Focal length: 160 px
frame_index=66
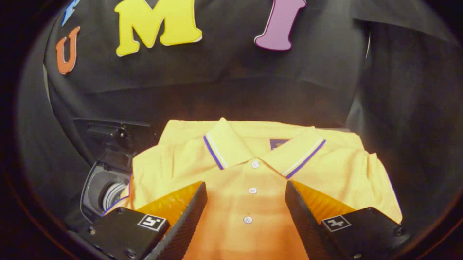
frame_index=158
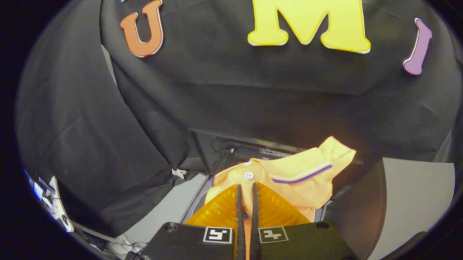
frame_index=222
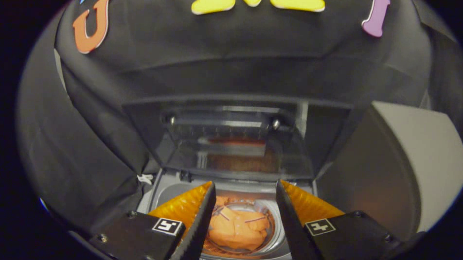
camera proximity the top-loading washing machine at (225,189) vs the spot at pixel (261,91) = top-loading washing machine at (225,189)
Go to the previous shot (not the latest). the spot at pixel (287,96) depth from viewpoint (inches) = 19.8
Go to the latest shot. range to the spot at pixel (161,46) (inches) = 15.3
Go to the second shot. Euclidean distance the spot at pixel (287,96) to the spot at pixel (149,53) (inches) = 24.8
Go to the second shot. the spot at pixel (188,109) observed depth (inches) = 29.5
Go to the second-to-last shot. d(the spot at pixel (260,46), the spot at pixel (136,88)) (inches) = 28.2
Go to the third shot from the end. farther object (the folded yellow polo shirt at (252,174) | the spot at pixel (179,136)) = spot at pixel (179,136)
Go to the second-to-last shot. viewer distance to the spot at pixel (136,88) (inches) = 29.2
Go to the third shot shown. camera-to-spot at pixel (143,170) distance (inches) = 40.5
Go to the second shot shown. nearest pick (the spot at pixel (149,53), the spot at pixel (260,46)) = spot at pixel (260,46)
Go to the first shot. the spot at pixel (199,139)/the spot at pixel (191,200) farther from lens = spot at pixel (199,139)
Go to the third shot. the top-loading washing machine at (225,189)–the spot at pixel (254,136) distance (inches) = 6.8
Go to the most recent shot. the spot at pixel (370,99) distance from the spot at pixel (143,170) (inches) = 58.2
